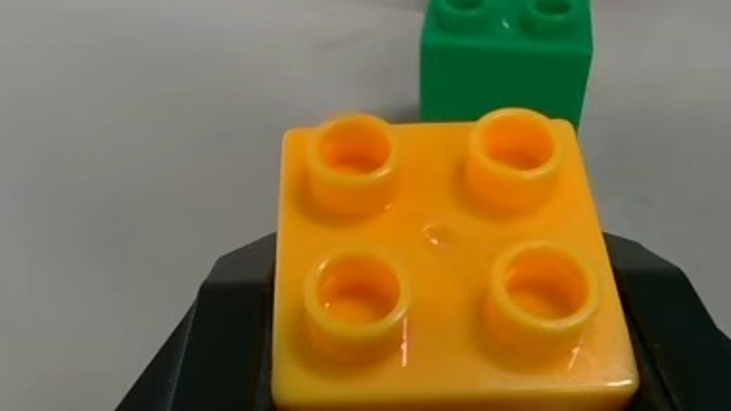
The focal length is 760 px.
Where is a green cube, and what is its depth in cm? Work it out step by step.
Location: (509, 25)
Opposite edges: (423, 33), (592, 39)
Size in the image = √((592 − 423)² + (39 − 33)²) = 169 px
Physical size ≈ 3.3 cm
Depth = focal length × physical size / size in the image = 760 × 3.3 / 169 = 14.8 cm
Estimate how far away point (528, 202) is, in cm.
7.5
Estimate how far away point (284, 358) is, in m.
0.068
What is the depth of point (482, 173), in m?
0.076
